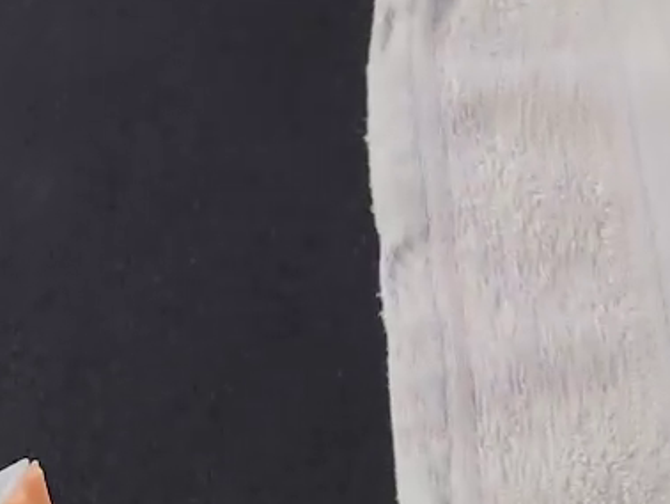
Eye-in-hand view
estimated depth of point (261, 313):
24 centimetres
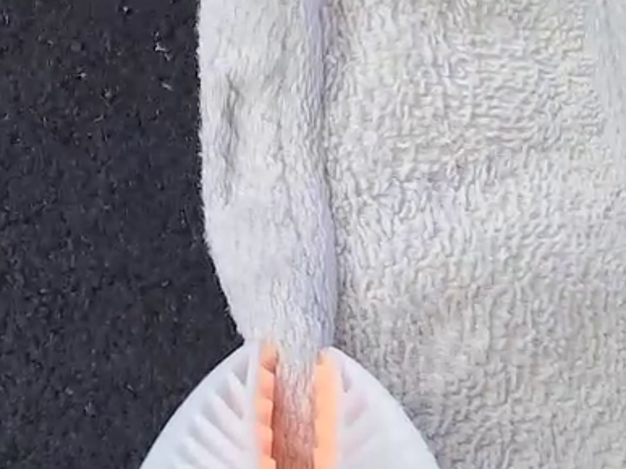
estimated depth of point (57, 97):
12 centimetres
